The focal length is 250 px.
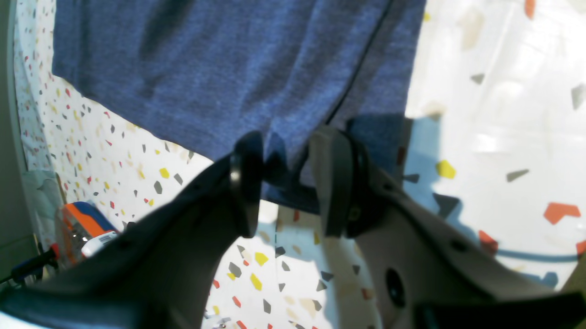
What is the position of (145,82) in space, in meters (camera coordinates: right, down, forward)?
(-0.130, -0.073, 0.212)

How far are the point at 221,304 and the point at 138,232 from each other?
0.675 ft

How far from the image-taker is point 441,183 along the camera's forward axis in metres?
0.111

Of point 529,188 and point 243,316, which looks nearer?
point 529,188

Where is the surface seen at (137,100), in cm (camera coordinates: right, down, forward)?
(-14.6, -6.1, 22.5)

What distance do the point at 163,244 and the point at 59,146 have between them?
47.3 cm

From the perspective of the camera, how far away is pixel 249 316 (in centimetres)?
21.4

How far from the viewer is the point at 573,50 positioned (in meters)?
0.081

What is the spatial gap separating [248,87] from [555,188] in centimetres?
14.9

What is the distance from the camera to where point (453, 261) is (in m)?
0.056

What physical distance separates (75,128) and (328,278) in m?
0.380

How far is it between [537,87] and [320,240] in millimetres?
122

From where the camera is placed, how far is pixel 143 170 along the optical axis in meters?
0.253

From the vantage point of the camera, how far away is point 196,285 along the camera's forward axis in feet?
0.244

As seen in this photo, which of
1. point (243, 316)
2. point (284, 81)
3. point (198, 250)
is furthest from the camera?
point (243, 316)

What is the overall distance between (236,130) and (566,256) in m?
0.171

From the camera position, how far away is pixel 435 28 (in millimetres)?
100

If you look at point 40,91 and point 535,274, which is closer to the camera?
point 535,274

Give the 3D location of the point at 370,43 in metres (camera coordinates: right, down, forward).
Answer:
(0.032, -0.055, 0.110)

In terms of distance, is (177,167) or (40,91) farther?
(40,91)

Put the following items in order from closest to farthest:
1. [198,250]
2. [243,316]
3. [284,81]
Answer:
1. [198,250]
2. [284,81]
3. [243,316]

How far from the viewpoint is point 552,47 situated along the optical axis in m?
0.083

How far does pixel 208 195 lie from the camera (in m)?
0.081
